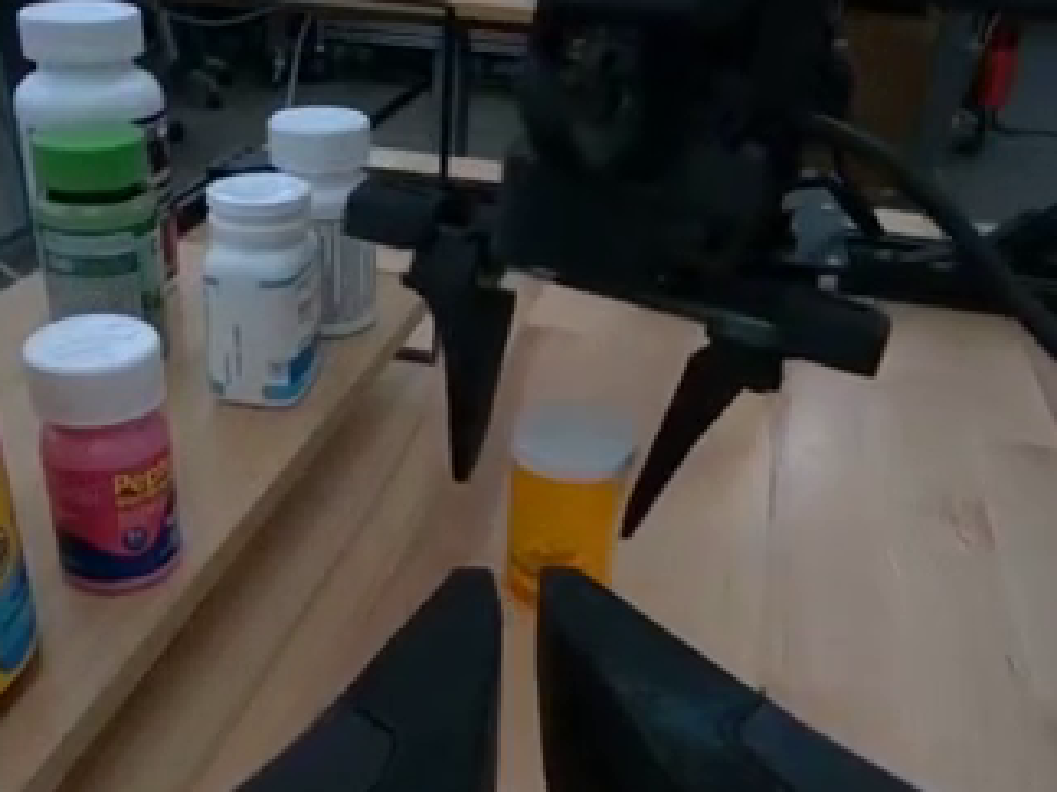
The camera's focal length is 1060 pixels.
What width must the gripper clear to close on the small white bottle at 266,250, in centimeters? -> Maybe 4.4 cm.
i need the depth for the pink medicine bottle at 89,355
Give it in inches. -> About 11.5 in.
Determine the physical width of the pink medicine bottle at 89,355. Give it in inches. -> Maybe 1.4 in.
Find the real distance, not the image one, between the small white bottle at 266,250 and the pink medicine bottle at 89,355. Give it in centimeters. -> Just about 12.0 cm.
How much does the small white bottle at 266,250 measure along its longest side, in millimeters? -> 89 mm, roughly.
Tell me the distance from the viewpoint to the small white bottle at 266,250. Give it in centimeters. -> About 39.8 cm.
